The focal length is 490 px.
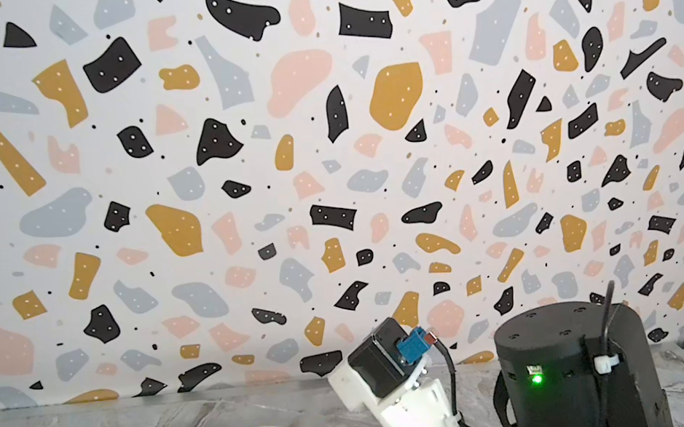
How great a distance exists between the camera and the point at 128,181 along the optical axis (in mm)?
488

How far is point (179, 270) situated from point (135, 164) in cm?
11.2

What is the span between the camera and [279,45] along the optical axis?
1.563ft

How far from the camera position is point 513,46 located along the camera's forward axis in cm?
53.2

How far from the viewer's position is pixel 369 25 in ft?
1.605

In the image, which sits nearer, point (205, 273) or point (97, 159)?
point (97, 159)

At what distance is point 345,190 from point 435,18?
0.184 metres

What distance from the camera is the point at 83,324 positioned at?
1.739ft

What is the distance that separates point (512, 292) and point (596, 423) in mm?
476

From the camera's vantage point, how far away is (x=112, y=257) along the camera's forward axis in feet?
1.677

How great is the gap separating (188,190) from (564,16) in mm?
426

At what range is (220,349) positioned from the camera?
1.916 feet

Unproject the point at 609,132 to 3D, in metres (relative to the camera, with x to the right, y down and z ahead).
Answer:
(0.340, -0.094, 0.605)

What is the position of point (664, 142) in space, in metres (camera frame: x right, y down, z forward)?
(0.435, -0.088, 0.632)

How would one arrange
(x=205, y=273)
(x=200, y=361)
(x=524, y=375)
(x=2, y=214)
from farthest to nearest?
(x=200, y=361) → (x=205, y=273) → (x=2, y=214) → (x=524, y=375)

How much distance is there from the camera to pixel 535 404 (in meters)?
0.219

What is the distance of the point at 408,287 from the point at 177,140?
1.020 feet

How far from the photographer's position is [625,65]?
575 millimetres

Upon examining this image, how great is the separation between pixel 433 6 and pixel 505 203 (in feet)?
0.775

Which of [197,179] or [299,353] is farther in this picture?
[299,353]

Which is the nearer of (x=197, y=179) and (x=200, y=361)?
(x=197, y=179)

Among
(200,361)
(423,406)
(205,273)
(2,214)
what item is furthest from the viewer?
(200,361)

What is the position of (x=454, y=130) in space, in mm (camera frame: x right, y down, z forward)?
(127, -83, 553)
